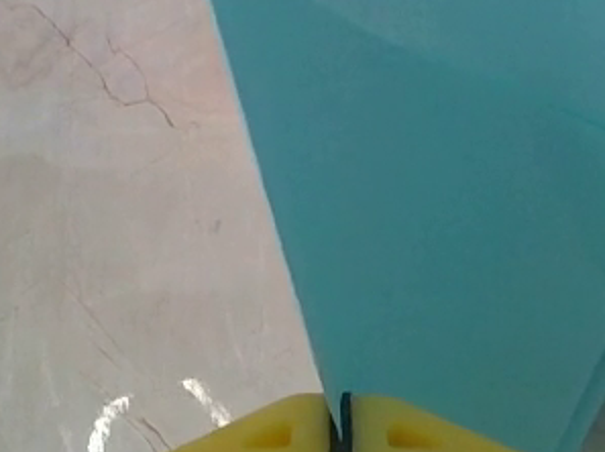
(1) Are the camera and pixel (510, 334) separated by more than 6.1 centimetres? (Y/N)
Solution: Y.
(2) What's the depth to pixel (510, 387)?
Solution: 11 centimetres.
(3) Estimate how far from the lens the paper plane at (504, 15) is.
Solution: 11 centimetres.
